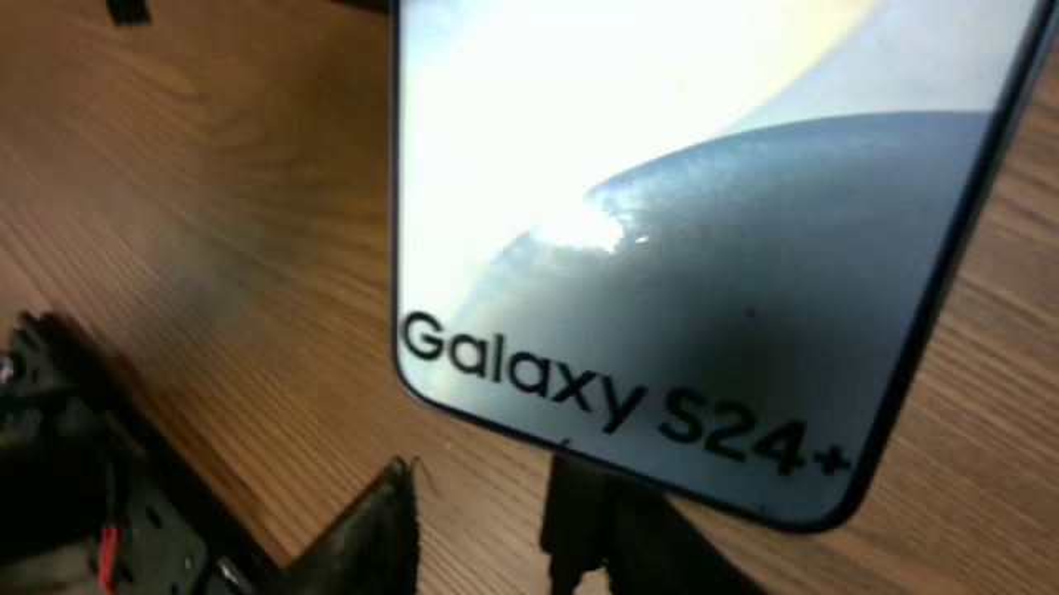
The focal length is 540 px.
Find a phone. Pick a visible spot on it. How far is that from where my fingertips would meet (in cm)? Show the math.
Where the fingertips would meet: pixel (523, 492), depth: about 9.5 cm
Phone: pixel (692, 167), depth: about 6.7 cm
Ahead = object depth - fingertip depth = 6.7 - 9.5 = -2.8 cm
Right of the fingertips: about 2.1 cm
Down from the fingertips: about -5.1 cm
Distance = sqrt(ahead^2 + right^2 + down^2) = sqrt((-2.8)^2 + 2.1^2 + (-5.1)^2) = 6.2 cm
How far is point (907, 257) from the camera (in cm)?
6.2
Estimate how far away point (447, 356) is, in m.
0.09
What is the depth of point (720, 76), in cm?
6.3
